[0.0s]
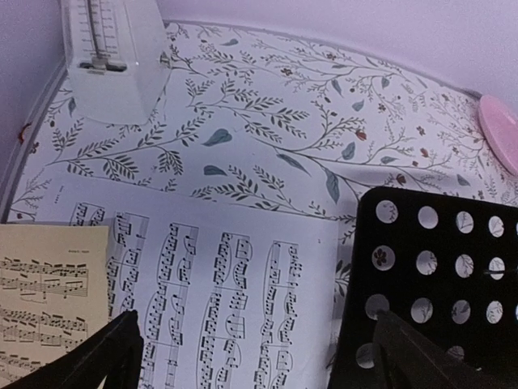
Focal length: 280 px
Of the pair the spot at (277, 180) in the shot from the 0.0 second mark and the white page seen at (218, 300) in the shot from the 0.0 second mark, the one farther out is the spot at (277, 180) in the shot from the 0.0 second mark.
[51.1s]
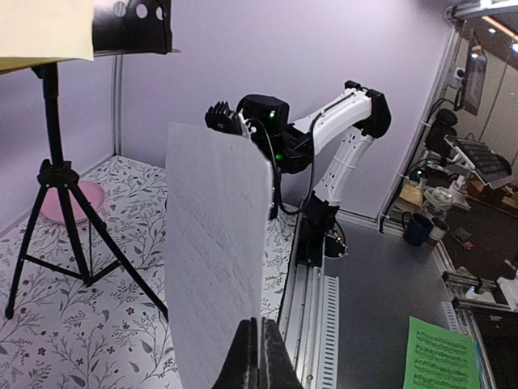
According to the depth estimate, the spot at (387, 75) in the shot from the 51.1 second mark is 0.692 m from the camera.
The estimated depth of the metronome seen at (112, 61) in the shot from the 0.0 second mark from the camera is 0.215 m.
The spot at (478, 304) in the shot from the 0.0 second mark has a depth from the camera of 0.184 m.
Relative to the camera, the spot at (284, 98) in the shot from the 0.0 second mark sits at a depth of 0.322 m.
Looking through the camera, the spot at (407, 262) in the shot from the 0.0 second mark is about 0.212 m away.
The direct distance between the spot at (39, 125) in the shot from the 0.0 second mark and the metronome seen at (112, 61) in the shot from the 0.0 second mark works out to 0.137 m.
